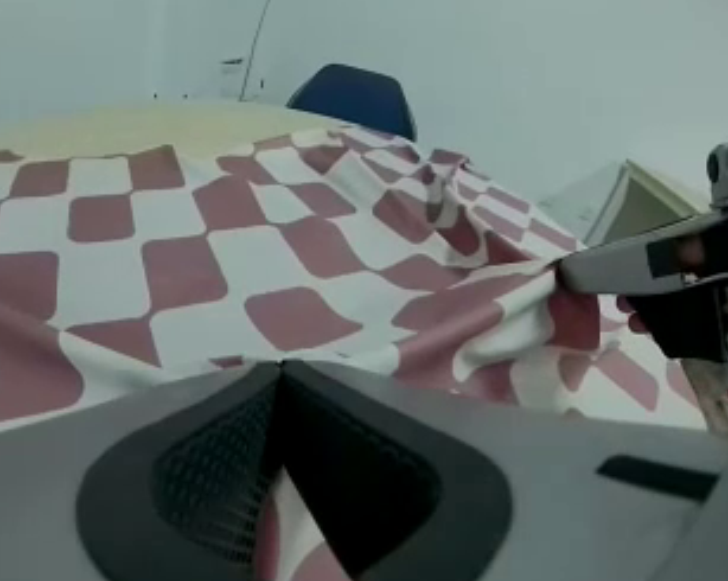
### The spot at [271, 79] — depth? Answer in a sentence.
The range from the camera to the spot at [271, 79] is 61.5 inches.

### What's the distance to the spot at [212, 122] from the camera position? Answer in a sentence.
Seen from the camera, the spot at [212, 122] lies at a depth of 20.7 inches.

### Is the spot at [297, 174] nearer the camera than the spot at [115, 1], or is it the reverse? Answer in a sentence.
Of the spot at [297, 174] and the spot at [115, 1], nearest the camera position is the spot at [297, 174].

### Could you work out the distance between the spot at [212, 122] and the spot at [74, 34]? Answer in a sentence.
The distance separating the spot at [212, 122] and the spot at [74, 34] is roughly 22.3 inches.

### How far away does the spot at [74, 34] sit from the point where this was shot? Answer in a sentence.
The scene depth at the spot at [74, 34] is 21.6 inches.

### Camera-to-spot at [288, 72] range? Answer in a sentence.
The distance from the camera to the spot at [288, 72] is 61.1 inches.

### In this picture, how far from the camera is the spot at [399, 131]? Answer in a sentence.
The spot at [399, 131] is at a depth of 42.4 inches.

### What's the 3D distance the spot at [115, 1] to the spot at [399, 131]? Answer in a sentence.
distance from the spot at [115, 1] to the spot at [399, 131] is roughly 38.0 inches

